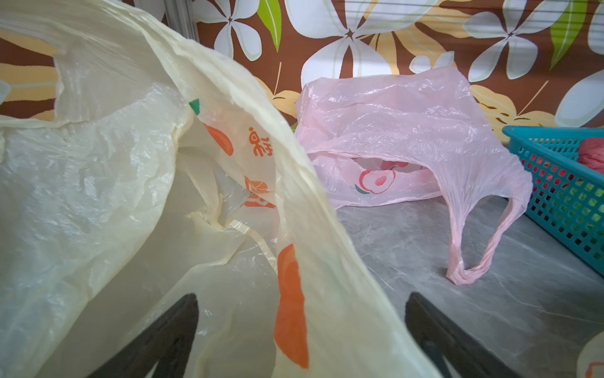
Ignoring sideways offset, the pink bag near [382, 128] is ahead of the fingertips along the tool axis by 275 millimetres.
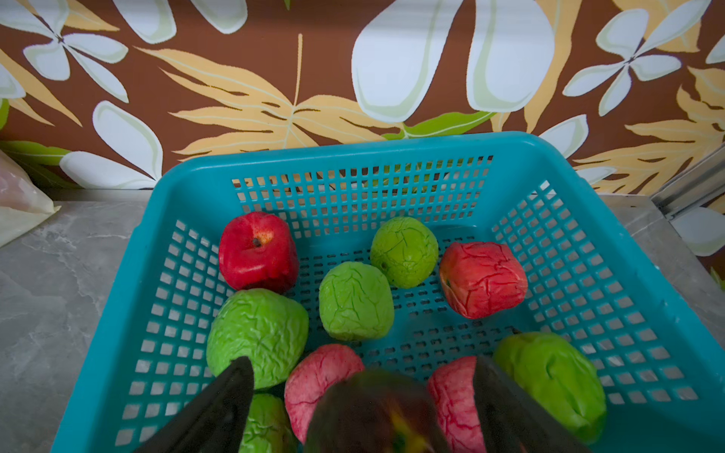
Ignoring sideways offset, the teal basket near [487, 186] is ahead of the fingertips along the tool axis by 203 millimetres.
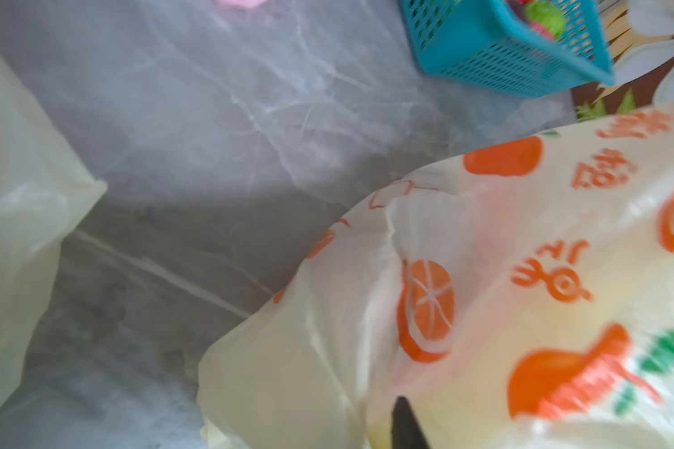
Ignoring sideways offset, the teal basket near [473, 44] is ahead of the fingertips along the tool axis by 257 millimetres.
